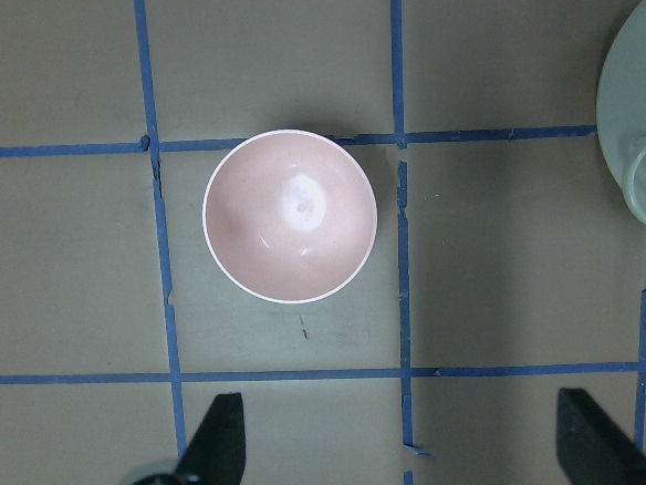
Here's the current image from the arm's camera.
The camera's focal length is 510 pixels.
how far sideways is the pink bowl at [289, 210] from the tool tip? Left by 3.1 inches
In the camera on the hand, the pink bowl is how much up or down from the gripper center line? Up by 1.2 inches
